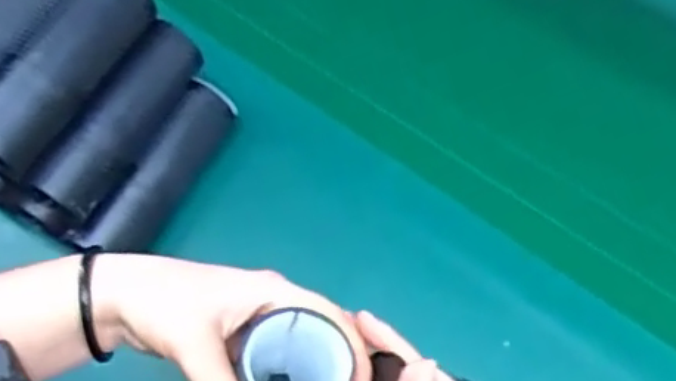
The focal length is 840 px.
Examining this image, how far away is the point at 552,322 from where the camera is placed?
24.62 inches

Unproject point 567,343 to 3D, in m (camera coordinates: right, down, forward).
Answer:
(0.168, 0.113, 0.617)

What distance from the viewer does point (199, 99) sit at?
0.67m

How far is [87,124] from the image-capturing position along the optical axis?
0.60 metres

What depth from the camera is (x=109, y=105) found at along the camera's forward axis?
0.61 meters

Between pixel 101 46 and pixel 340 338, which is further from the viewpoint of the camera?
pixel 101 46

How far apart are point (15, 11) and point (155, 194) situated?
0.17 meters

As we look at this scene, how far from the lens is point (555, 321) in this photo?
2.055 ft

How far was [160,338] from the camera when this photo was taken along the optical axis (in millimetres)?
405

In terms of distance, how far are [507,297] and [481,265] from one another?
0.03 metres

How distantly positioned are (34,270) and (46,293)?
0.01m

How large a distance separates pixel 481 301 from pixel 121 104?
30.8 cm

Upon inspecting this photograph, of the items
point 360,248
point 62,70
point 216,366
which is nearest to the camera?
point 216,366

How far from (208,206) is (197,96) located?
3.44 inches

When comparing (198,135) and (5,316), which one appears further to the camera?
(198,135)

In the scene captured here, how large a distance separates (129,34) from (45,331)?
279mm

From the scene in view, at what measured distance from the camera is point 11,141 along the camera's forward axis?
22.18 inches

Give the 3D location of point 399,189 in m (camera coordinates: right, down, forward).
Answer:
(0.049, 0.000, 0.679)

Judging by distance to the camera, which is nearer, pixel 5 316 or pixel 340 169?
pixel 5 316

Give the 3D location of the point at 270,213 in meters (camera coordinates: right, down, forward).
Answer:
(-0.054, 0.019, 0.667)

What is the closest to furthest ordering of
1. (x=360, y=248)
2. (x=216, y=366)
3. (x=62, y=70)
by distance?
(x=216, y=366)
(x=62, y=70)
(x=360, y=248)

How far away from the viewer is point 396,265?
0.65 meters

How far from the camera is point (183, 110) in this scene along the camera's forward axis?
2.165 ft
